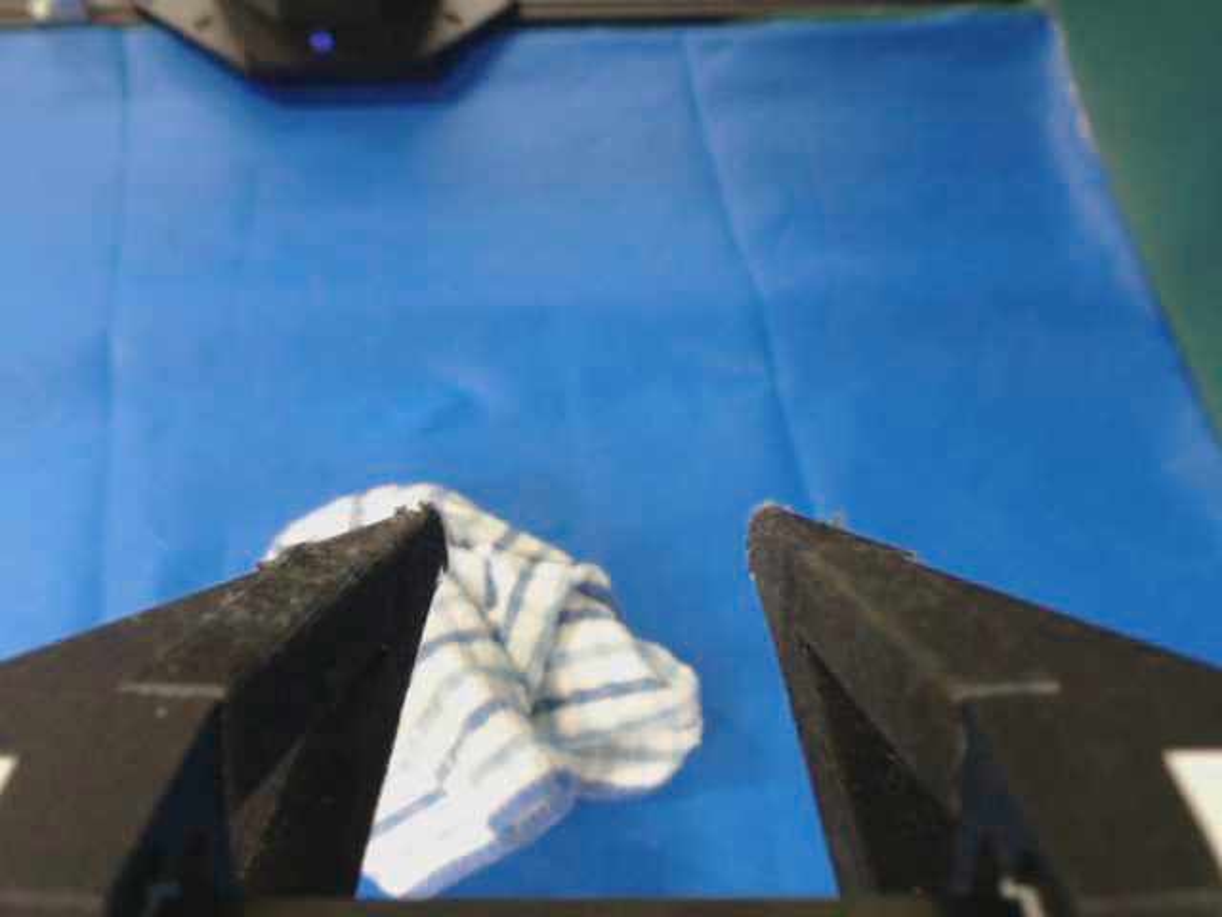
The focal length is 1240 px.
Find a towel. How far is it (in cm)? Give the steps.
Location: (501, 660)
Endpoints: (442, 488), (547, 832)
Apparent size = sqrt((547 - 442)^2 + (832 - 488)^2) = 360 px
Actual size ≈ 11.6 cm
Depth = focal length * actual size / apparent size = 1240 * 11.6 / 360 = 40.0 cm
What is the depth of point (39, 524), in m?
0.469
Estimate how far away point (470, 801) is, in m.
0.374
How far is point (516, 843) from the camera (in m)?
0.386
